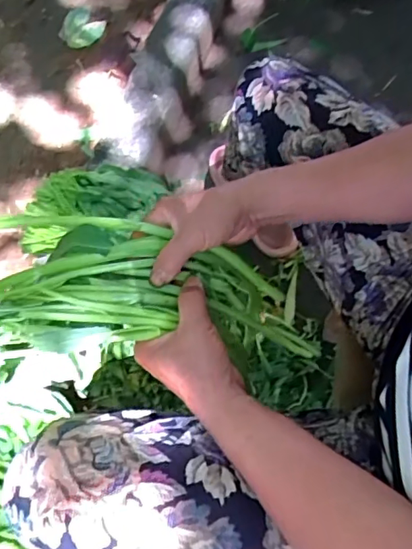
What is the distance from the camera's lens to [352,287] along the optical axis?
1.634 ft

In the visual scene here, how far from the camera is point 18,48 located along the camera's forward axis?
100.5cm

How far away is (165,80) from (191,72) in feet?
0.29

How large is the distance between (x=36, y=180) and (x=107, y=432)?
660mm

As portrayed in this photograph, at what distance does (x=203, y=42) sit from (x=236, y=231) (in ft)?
2.12

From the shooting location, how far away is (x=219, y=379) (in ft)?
1.31

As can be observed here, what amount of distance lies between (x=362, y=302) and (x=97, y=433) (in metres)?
0.27

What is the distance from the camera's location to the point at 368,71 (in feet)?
3.42

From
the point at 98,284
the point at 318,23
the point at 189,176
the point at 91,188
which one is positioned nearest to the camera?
the point at 98,284

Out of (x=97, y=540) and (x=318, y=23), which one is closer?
(x=97, y=540)

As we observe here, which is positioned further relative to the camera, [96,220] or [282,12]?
[282,12]

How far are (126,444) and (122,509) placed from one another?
4.1 cm

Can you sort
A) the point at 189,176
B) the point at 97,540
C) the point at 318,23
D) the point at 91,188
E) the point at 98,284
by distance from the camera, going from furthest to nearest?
the point at 318,23, the point at 189,176, the point at 91,188, the point at 98,284, the point at 97,540

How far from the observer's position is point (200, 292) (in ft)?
1.41

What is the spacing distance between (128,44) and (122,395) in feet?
2.22

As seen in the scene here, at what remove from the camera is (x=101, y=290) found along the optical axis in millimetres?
428

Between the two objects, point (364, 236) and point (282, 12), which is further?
point (282, 12)

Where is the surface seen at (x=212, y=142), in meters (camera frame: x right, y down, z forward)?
(0.013, -0.254, 0.965)

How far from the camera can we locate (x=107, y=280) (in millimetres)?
438

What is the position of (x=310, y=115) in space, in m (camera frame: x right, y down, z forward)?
(0.098, -0.149, 0.467)

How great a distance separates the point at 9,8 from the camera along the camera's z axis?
1.04 meters

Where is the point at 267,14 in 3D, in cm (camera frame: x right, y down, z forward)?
(13.8, -57.8, 108.4)

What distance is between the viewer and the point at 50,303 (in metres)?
0.40
